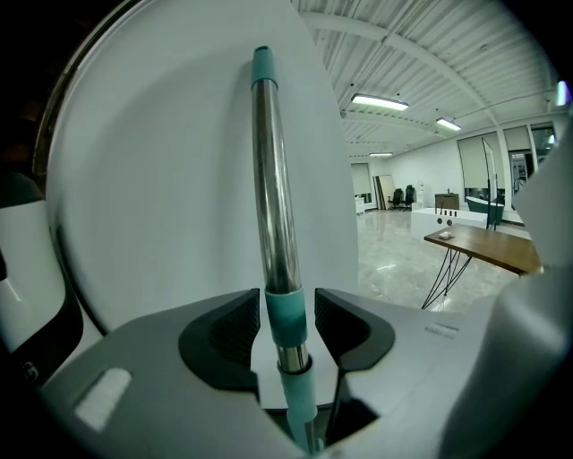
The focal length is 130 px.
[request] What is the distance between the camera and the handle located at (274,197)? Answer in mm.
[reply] 73 mm
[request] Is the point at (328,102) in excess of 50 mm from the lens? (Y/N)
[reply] Y
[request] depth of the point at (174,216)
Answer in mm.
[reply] 100 mm
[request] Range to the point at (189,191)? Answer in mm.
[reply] 100 mm
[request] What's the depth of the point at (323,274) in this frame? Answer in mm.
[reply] 118 mm
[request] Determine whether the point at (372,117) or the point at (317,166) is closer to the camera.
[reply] The point at (317,166)
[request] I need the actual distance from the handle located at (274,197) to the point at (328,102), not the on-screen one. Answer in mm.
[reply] 114 mm
